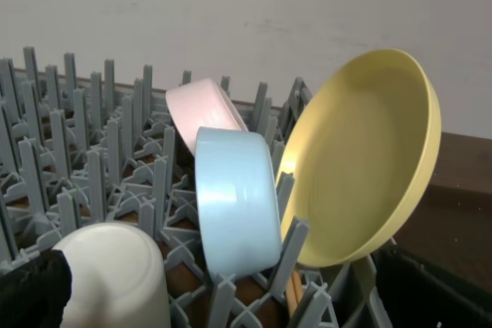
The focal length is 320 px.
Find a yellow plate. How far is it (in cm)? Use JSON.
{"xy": [360, 158], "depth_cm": 27.0}
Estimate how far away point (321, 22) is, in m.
0.541
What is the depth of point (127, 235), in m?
0.169
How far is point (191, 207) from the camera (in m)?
0.320
